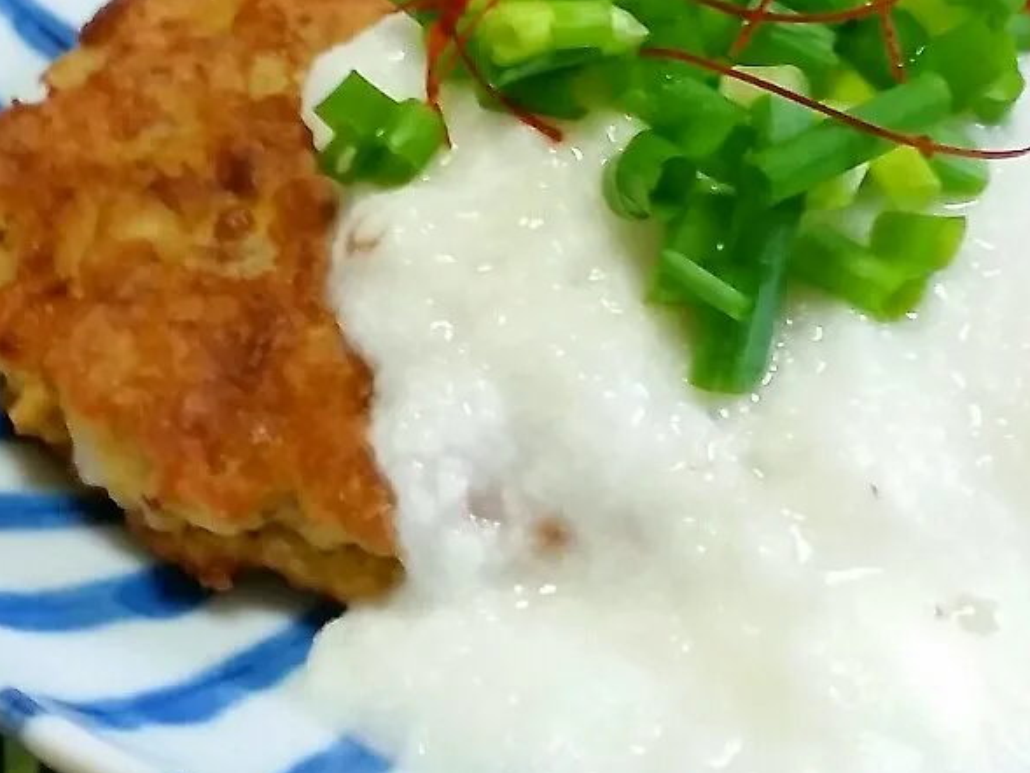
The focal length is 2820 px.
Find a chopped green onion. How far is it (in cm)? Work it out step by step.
Location: (847, 140)
Edges: (761, 182), (948, 90)
Apparent size = √((948 - 761)² + (182 - 90)²) = 208 px
True size ≈ 1.7 cm
Depth = focal length × true size / apparent size = 2820 × 1.7 / 208 = 23.0 cm
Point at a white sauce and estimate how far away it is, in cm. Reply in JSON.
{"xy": [810, 516], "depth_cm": 21.7}
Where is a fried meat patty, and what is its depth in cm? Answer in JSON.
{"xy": [231, 252], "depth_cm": 23.6}
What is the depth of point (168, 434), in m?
0.222
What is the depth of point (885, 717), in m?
0.209
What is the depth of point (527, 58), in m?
0.231
